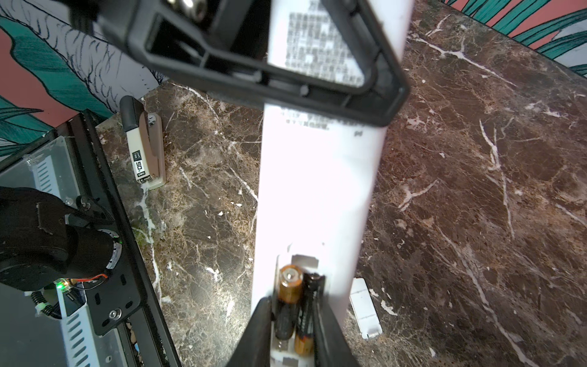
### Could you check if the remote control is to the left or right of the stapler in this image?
Right

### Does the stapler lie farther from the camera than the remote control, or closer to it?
Farther

